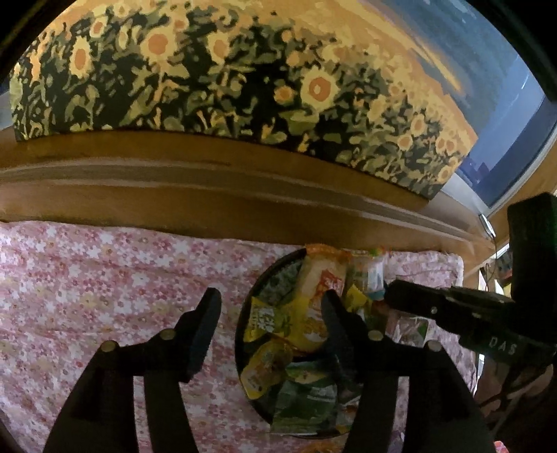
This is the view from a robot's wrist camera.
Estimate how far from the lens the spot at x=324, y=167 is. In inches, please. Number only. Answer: 6.9
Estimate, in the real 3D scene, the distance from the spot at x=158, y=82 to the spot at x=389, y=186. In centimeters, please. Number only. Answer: 23.7
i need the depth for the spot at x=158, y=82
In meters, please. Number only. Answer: 0.101
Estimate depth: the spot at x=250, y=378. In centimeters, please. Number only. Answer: 11.9
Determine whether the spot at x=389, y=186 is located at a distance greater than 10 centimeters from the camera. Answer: yep
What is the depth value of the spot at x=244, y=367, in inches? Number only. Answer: 4.8
